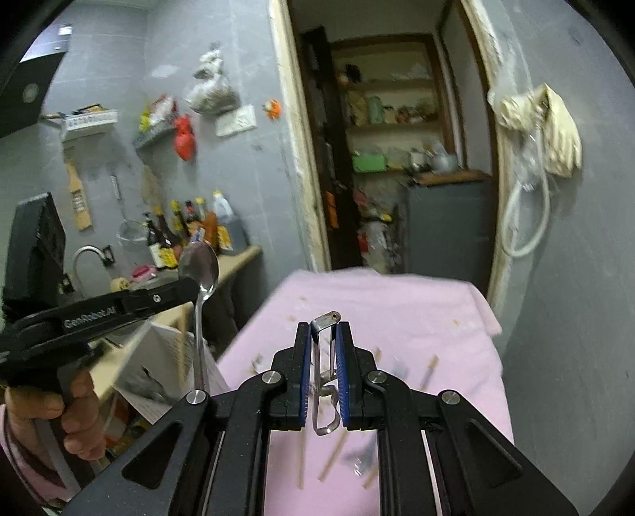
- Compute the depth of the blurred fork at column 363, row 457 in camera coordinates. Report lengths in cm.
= 22.7
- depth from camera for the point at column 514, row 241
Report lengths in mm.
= 651
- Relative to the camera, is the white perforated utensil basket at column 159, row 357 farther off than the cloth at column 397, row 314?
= No.
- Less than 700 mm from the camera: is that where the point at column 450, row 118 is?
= No.
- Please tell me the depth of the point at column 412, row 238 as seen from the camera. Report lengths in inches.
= 44.5
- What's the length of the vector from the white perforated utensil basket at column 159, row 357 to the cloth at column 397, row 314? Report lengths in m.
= 0.425
